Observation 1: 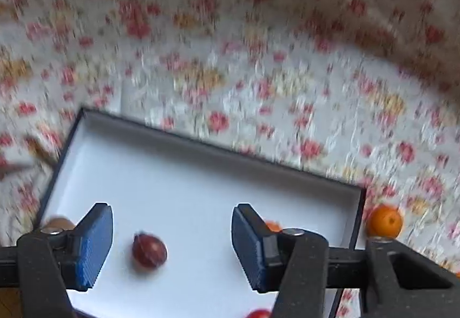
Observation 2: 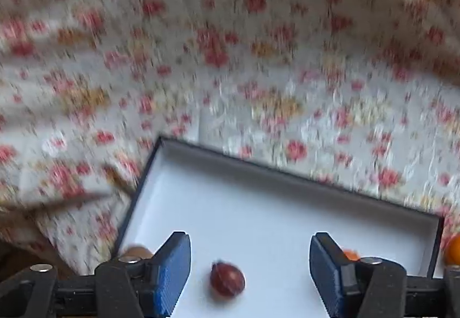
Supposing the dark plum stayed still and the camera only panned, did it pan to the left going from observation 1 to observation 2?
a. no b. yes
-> b
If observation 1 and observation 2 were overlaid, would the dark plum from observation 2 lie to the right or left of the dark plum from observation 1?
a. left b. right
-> b
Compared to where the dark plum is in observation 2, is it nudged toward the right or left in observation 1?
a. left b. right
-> a
